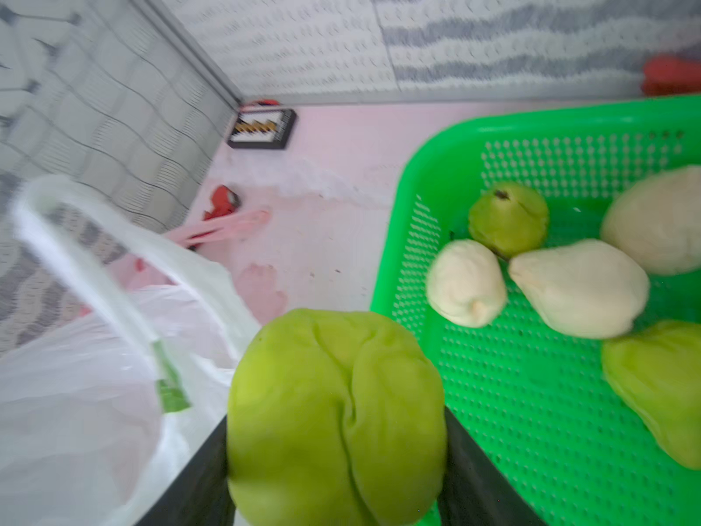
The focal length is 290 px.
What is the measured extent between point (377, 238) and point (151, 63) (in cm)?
51.1

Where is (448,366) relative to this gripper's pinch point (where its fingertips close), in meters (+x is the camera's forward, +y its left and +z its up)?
(0.210, -0.104, -0.048)

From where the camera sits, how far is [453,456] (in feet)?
0.258

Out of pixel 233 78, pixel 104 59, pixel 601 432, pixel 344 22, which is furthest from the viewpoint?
pixel 233 78

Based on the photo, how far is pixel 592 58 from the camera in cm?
33.3

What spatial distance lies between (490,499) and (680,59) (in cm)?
43.1

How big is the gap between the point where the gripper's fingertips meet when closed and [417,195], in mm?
231

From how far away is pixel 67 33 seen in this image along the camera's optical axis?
402 mm

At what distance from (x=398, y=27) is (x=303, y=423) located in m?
0.443

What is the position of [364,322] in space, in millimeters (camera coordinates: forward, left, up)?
(90, -4, -17)

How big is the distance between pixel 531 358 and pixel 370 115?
0.365 m

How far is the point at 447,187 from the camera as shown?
12.23 inches

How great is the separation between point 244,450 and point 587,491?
29.8cm

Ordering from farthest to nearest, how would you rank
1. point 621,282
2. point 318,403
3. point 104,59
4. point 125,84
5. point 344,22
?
point 125,84, point 104,59, point 344,22, point 621,282, point 318,403

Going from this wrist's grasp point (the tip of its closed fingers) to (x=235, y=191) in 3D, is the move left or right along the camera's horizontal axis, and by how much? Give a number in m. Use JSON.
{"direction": "left", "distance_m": 0.206}

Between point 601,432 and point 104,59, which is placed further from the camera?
point 104,59

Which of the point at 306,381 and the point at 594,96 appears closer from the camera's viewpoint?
the point at 306,381

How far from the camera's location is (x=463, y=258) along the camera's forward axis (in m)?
0.262

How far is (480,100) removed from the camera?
0.401 metres

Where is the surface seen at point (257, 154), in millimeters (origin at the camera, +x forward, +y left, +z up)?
(534, 174, 188)

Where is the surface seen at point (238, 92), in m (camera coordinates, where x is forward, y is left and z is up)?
(0.626, 0.248, 0.349)

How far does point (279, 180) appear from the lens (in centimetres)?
48.9

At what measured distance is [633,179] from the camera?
0.261 meters

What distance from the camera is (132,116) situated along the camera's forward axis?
19.46 inches

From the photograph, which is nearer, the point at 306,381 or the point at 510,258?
the point at 306,381

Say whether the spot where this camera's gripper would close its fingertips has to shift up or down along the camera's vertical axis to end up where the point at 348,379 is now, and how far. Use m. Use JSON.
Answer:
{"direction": "up", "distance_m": 0.020}

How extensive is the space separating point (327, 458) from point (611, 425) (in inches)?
11.32
